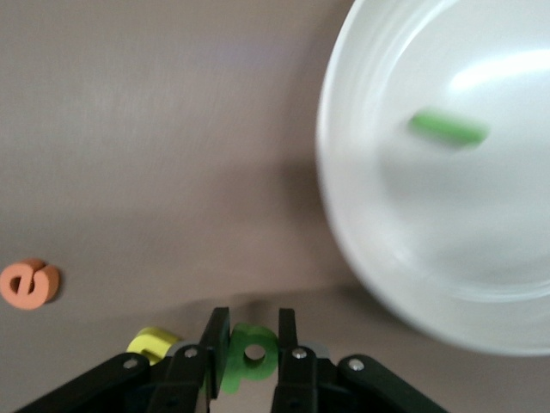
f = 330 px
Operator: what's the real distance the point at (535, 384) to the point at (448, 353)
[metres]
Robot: 0.050
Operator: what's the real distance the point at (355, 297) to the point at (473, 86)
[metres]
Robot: 0.116
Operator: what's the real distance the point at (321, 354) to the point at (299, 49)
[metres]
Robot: 0.141
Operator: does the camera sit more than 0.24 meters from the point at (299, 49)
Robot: No
